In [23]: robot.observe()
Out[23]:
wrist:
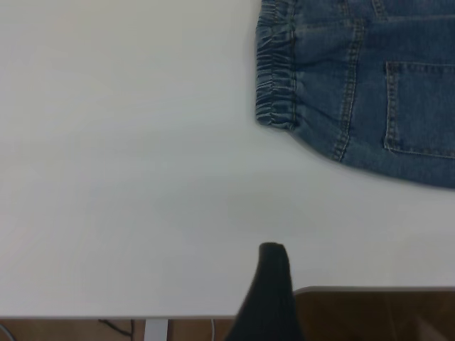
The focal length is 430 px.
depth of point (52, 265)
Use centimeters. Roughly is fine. 40 centimetres.
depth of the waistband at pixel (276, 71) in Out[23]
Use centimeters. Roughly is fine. 46 centimetres.
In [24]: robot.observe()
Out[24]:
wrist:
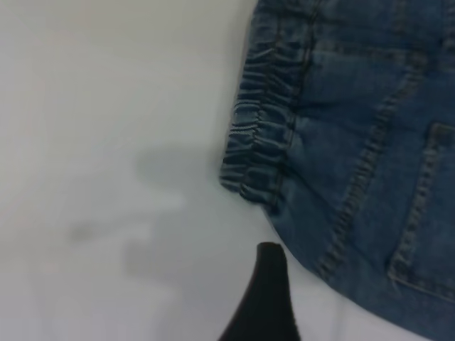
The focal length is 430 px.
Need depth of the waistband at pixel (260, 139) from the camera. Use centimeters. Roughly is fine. 26 centimetres.
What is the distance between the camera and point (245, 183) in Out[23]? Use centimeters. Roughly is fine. 43 centimetres.
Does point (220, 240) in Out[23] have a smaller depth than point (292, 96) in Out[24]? No.
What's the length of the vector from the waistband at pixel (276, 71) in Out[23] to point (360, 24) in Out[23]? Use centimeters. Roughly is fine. 11 centimetres.
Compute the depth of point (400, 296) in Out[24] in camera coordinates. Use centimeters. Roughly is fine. 28 centimetres.
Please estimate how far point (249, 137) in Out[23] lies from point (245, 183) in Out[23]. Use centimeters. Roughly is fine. 6 centimetres.
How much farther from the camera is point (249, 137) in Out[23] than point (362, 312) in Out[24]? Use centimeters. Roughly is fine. 18 centimetres.
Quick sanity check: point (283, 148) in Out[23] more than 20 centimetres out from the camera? Yes.
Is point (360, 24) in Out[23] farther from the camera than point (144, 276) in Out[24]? Yes.
